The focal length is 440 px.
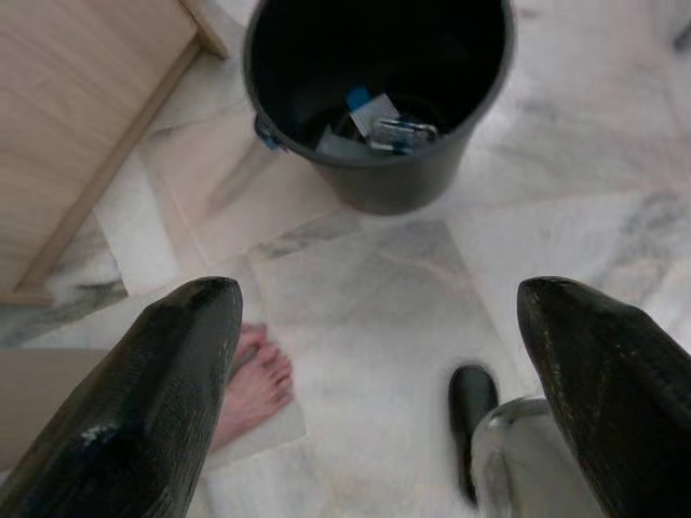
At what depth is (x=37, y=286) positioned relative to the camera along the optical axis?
2.558 feet

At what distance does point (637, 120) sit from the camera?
66.7 centimetres

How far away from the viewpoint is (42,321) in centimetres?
79.9

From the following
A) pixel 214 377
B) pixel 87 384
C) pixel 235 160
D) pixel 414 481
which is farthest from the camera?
pixel 235 160

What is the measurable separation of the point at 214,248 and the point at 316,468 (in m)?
0.387

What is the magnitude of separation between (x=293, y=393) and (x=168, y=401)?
0.641 m

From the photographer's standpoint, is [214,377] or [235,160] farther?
[235,160]

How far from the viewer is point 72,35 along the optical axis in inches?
22.62

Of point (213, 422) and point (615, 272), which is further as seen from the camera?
point (615, 272)

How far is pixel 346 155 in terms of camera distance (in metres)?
0.711

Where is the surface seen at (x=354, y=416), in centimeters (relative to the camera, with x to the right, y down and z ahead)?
(0.7, 23.7, 64.9)

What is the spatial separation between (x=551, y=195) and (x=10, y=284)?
0.870m

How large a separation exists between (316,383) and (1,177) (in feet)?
1.723

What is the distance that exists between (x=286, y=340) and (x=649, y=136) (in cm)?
63.2

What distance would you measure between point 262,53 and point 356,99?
0.237 metres

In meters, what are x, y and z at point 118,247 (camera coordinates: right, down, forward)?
(-0.417, -0.015, 0.789)

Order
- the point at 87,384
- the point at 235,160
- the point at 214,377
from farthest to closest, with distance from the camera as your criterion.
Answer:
the point at 235,160 > the point at 214,377 > the point at 87,384

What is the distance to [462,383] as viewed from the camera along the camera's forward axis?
24.23 inches

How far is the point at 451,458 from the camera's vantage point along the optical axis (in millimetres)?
614

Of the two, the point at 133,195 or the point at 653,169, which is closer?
the point at 653,169

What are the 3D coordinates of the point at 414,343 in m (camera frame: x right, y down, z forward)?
(0.095, 0.130, 0.654)

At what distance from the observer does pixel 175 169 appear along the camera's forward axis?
793 mm

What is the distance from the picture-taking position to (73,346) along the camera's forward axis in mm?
776
